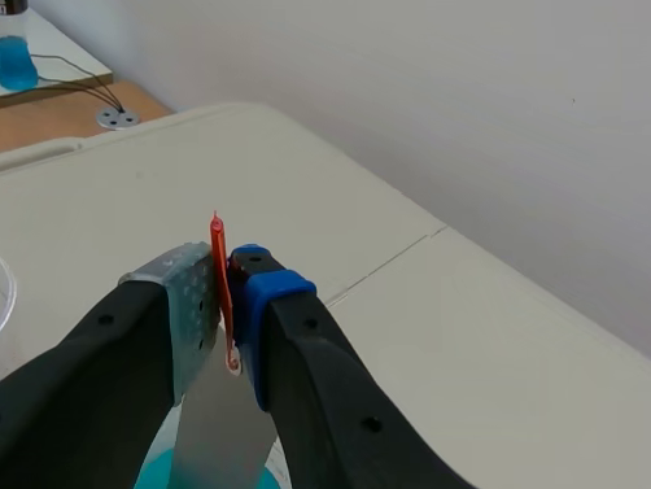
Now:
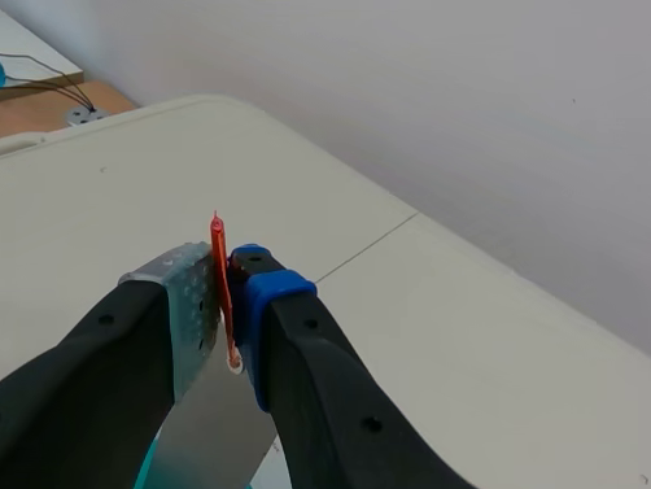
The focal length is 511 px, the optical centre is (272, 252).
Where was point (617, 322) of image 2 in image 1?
[641, 337]
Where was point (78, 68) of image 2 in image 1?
[107, 68]
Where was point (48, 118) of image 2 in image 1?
[79, 119]
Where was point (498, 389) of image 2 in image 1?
[519, 402]
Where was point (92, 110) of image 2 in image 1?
[121, 111]
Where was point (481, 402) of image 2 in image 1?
[502, 415]
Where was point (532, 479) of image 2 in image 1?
out of view
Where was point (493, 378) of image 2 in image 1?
[514, 391]
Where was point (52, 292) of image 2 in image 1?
[90, 295]
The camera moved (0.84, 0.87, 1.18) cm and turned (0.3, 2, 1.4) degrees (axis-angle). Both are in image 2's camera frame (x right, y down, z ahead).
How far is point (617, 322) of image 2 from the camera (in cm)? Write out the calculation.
Match in image 1: (641, 337)
Lens distortion: too large to triangulate
Depth by eye: about 51.2 cm
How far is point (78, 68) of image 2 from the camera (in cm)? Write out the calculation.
Match in image 1: (107, 68)
Lens distortion: small
With the camera's turn undone = (107, 68) rotated by (-0.3, -2, -1.4) degrees = (83, 73)
Parallax in x = 83 - 78 = 5 px, too small to triangulate
Depth by eye: about 99.3 cm
